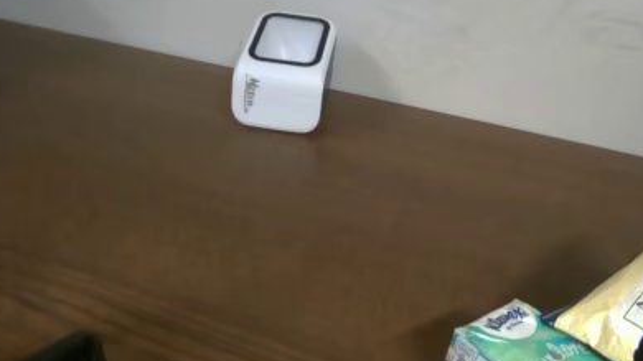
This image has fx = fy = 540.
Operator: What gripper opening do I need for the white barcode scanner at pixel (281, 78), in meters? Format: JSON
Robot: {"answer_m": 0.089}
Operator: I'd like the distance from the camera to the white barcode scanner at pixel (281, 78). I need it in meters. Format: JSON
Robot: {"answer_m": 0.525}
